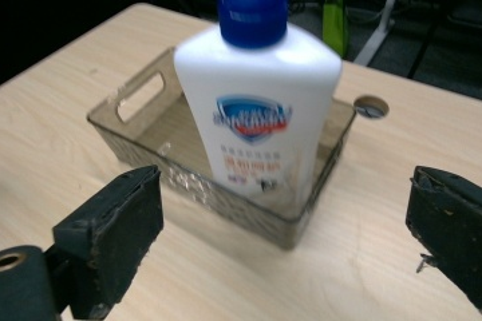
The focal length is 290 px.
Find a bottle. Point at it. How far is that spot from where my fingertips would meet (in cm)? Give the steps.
Where the fingertips would meet: pixel (282, 177), depth ≈ 11.2 cm
Bottle: pixel (259, 70), depth ≈ 16.4 cm
Ahead = object depth - fingertip depth = 16.4 - 11.2 = 5.2 cm
Right of the fingertips ≈ -0.9 cm
Down from the fingertips ≈ -5.7 cm
Total distance = sqrt(ahead^2 + right^2 + down^2) = sqrt(5.2^2 + (-0.9)^2 + (-5.7)^2) = 7.8 cm
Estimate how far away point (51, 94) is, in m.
0.471
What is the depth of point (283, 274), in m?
0.289
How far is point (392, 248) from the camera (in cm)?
29.9
